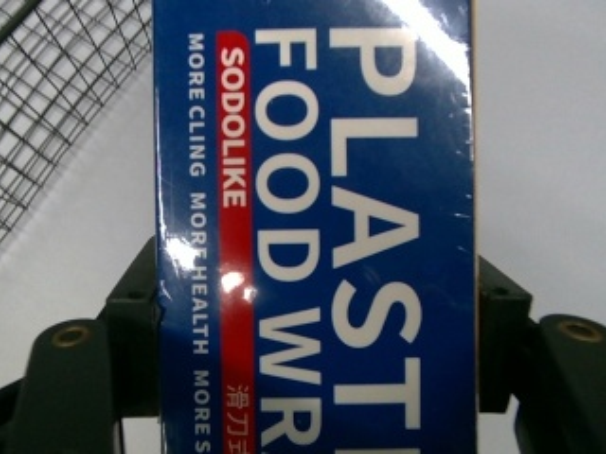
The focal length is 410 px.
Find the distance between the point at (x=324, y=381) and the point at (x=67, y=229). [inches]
7.3
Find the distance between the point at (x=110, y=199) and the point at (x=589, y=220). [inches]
9.5
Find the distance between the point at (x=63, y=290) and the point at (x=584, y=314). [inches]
9.9
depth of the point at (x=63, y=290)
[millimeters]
192
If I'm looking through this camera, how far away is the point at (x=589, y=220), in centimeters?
21.7
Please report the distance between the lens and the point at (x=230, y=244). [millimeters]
59
